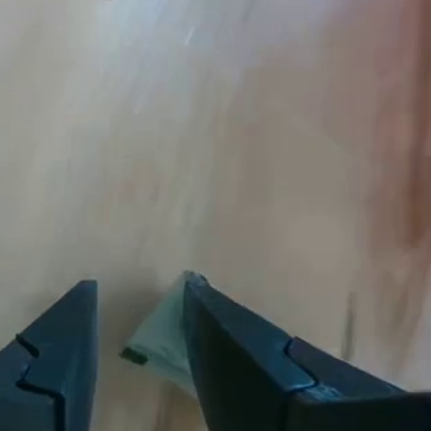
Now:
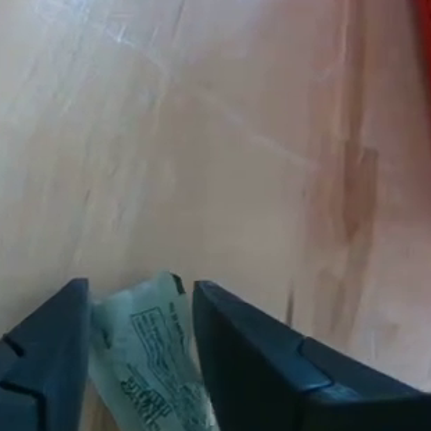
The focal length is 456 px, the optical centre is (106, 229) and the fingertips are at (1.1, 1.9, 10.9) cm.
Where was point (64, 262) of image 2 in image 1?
[132, 259]
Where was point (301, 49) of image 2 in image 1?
[368, 57]
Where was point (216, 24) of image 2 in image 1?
[282, 30]
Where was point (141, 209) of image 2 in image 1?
[205, 210]
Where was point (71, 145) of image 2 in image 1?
[141, 147]
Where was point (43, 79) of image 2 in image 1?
[116, 82]
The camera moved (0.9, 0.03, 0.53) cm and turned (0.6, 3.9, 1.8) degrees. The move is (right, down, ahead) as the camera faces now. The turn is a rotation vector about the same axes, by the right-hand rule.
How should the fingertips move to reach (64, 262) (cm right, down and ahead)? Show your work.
Same point in image 1: (132, 259)
Lens distortion: small
With the camera's turn undone = (132, 259) rotated by (-0.6, -3.9, -1.8) degrees = (102, 263)
Parallax in x = 102 − 64 = 38 px
Pixels from centre = 102 − 106 = -4 px
Depth = (focal length × move right − pixels from centre × move ahead) ÷ parallax = (456 × 0.9 − (-4) × 0.53) ÷ 38 = (410.4 − (-2.12)) ÷ 38 = 412.52 ÷ 38 = 10.9 cm
Right of the camera = (x − centre x) × depth ÷ focal length = (64 − 106) × 10.9 ÷ 456 = -1.0 cm
Down from the camera = (y − centre y) × depth ÷ focal length = (262 − 229) × 10.9 ÷ 456 = 0.8 cm
From the fingertips = (right, down, depth) − fingertips = (-1.0, 0.8, 10.9) − (1.1, 1.9, 10.9) = (-2.1, -1.1, 0.0) cm
Would the fingertips close on that exact spot? maybe
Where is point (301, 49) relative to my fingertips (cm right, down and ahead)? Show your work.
Same point in image 1: (368, 57)
Lens distortion: small, but the parallax is too slight for a reliable depth
Estimated depth ≈ 13.1 cm
Right of the camera = (x − centre x) × depth ÷ focal length = (301 − 106) × 13.1 ÷ 456 = 5.6 cm
Down from the camera = (y − centre y) × depth ÷ focal length = (49 − 229) × 13.1 ÷ 456 = -5.2 cm
From the fingertips = (right, down, depth) − fingertips = (5.6, -5.2, 13.1) − (1.1, 1.9, 10.9) = (4.5, -7.1, 2.2) cm
Would the fingertips close on that exact spot? no
